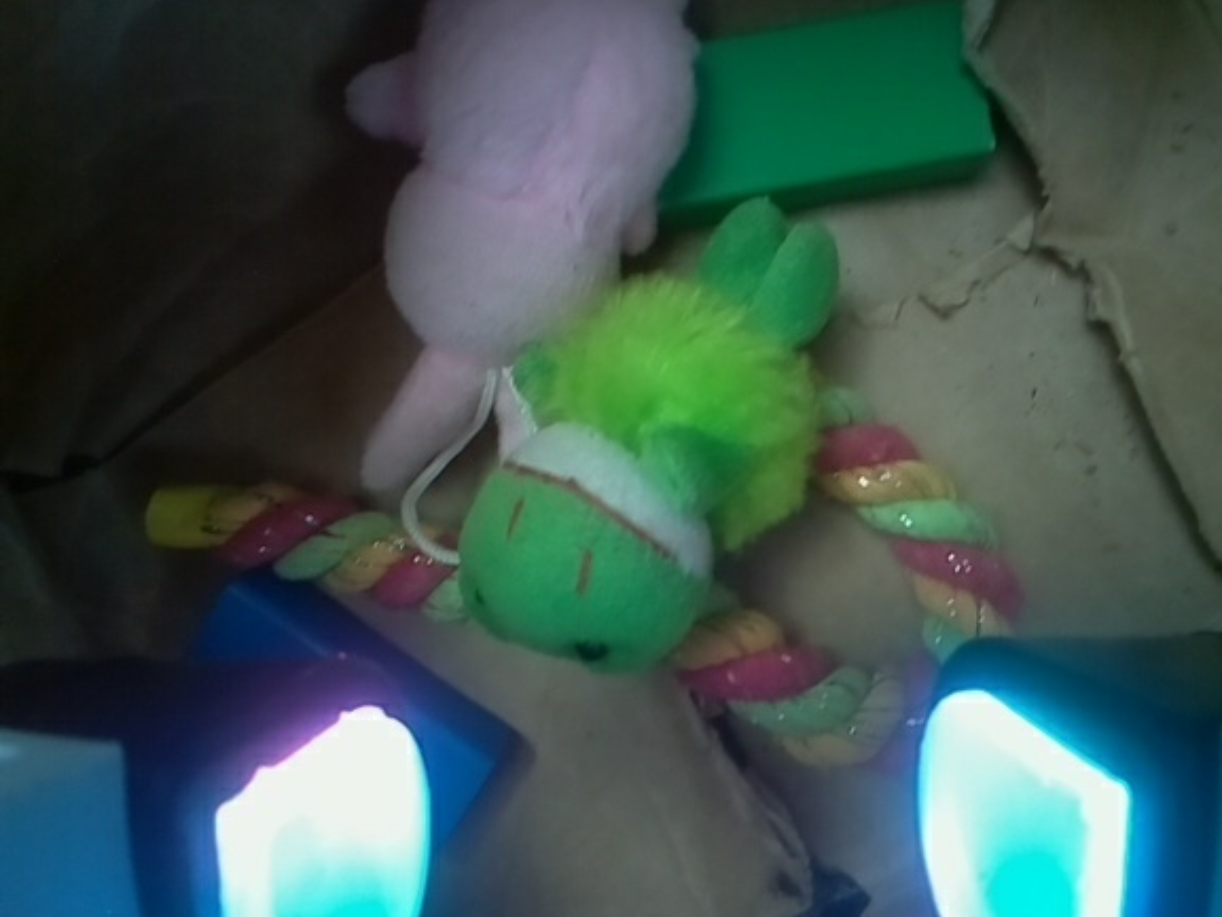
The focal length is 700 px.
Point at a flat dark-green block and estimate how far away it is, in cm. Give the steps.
Location: (837, 111)
Edge pixels: (801, 26), (832, 199)
Size in the image = √((832 - 801)² + (199 - 26)²) = 176 px
Real size ≈ 3.1 cm
Depth = focal length · real size / size in the image = 700 · 3.1 / 176 = 12.3 cm
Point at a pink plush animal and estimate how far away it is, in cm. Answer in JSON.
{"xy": [541, 151], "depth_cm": 10.0}
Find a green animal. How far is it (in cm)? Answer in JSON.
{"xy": [638, 473], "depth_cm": 9.0}
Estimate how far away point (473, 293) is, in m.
0.10
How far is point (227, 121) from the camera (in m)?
0.11
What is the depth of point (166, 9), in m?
0.09
